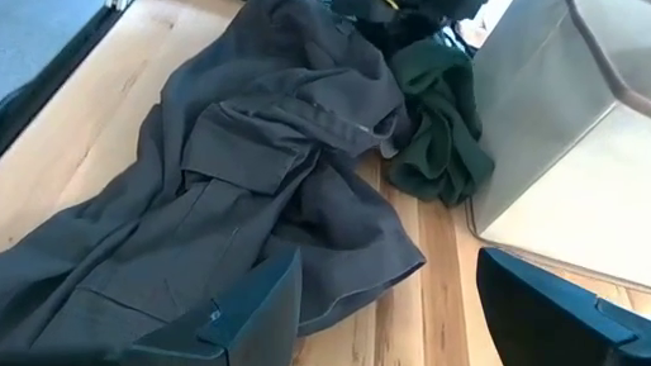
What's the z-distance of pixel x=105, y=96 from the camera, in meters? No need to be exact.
0.42 m

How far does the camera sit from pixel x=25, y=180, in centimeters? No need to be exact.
34 cm

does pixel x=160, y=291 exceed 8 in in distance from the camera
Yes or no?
Yes

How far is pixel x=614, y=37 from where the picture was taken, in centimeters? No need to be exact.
54 cm

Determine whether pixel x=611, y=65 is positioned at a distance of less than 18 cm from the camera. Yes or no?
No

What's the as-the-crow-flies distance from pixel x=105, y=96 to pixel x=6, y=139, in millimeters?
91 mm

